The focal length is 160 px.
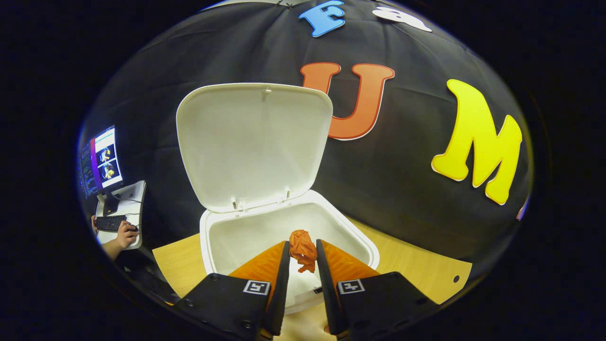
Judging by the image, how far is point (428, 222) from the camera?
0.33 meters

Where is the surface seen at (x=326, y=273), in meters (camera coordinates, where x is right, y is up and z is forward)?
(0.015, -0.074, 0.078)

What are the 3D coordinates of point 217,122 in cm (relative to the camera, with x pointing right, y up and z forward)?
(-9.3, 6.3, 13.3)

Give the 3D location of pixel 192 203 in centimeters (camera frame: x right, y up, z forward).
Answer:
(-54.7, -16.1, 57.7)

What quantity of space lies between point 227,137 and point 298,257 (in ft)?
0.52

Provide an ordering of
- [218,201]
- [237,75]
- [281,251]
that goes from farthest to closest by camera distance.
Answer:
1. [237,75]
2. [218,201]
3. [281,251]

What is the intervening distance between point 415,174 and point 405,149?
0.271 ft

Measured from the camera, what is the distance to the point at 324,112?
0.19m

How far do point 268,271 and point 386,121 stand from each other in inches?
17.07

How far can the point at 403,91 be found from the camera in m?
0.28

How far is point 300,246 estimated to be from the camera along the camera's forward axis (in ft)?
0.41

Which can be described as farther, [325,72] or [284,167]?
[325,72]

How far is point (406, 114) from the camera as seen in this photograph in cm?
29.9

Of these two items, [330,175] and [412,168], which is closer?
[412,168]

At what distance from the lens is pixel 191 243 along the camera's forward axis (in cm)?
33.4

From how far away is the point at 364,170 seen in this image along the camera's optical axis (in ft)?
1.42

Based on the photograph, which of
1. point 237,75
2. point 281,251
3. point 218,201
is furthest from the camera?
point 237,75

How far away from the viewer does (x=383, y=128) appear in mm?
354

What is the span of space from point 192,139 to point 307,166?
167 millimetres

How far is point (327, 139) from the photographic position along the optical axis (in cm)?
48.2

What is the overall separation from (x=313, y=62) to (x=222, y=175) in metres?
0.54

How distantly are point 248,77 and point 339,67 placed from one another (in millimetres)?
444

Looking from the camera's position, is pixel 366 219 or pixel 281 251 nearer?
pixel 281 251
